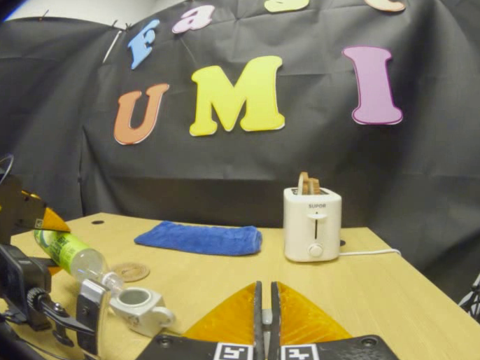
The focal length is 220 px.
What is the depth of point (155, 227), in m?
0.651
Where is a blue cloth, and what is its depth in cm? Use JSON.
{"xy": [188, 238], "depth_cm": 57.6}
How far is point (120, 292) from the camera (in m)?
0.201
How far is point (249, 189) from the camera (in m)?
0.714
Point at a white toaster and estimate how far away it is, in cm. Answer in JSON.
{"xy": [313, 210], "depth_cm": 45.0}
